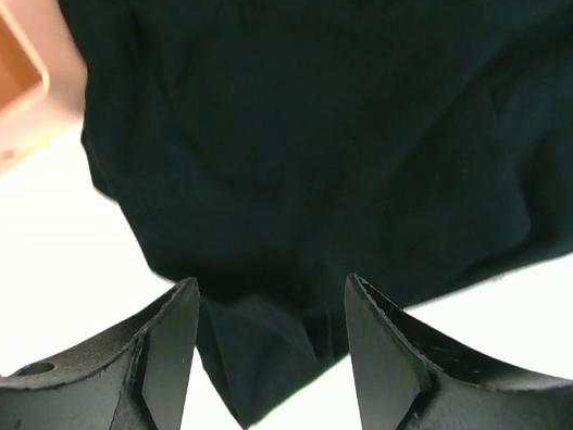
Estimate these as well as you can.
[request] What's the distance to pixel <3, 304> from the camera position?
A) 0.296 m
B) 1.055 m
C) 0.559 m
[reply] A) 0.296 m
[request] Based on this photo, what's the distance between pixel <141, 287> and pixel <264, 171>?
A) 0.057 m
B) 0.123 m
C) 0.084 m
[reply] B) 0.123 m
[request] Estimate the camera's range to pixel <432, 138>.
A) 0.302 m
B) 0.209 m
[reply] B) 0.209 m
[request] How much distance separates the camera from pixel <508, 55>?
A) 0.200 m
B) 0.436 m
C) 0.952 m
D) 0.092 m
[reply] A) 0.200 m
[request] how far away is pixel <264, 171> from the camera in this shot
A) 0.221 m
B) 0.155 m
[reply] A) 0.221 m
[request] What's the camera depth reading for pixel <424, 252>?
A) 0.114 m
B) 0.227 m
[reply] B) 0.227 m
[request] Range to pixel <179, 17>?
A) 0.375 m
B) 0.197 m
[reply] B) 0.197 m
